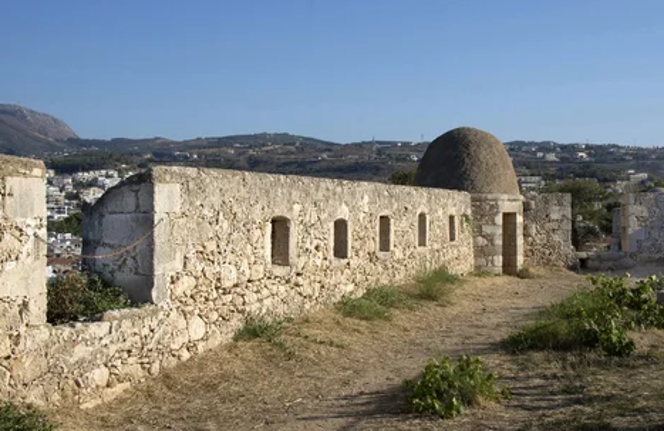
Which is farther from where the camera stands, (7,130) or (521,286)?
(7,130)

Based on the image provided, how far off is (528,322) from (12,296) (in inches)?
276

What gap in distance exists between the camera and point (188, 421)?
18.2 ft

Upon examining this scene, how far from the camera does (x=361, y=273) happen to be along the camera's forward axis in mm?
11033

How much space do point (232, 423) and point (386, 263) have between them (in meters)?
6.59

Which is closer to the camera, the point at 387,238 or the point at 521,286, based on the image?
the point at 387,238

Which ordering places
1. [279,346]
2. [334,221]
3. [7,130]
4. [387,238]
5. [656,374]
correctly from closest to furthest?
1. [656,374]
2. [279,346]
3. [334,221]
4. [387,238]
5. [7,130]

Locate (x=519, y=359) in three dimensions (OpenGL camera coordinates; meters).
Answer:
(2.01, -1.54, -7.51)

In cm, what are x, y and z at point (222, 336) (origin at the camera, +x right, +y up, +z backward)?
(-116, -128, -751)

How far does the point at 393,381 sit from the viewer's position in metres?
6.90

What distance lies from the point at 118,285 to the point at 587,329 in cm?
496

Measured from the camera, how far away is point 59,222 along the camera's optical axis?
9825mm

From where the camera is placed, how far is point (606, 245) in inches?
960

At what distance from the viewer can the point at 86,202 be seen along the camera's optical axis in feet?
23.9

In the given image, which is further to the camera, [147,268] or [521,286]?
[521,286]

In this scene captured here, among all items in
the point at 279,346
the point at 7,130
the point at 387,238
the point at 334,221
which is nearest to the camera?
the point at 279,346

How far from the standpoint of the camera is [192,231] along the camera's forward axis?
7.12m

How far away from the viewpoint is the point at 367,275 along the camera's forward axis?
11.2 m

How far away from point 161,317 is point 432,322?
494cm

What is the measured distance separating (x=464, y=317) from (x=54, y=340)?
22.7ft

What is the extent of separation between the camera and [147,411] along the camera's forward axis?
18.8 ft

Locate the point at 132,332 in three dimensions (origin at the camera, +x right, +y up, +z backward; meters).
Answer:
(-1.73, -1.01, -6.19)

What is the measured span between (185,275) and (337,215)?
11.9ft
